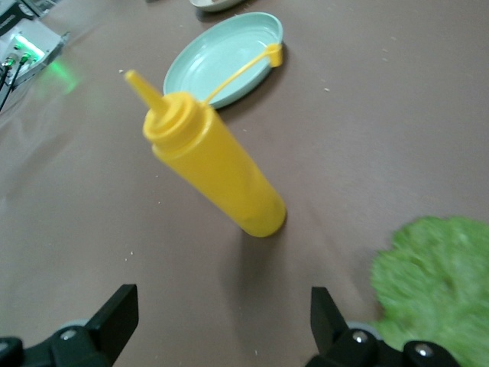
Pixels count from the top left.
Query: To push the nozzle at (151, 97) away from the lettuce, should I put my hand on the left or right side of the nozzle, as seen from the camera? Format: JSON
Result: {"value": "right"}
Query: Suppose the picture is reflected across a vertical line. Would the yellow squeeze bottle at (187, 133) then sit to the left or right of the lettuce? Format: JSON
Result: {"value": "right"}
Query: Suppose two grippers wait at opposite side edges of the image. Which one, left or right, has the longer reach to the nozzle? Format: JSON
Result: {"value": "right"}
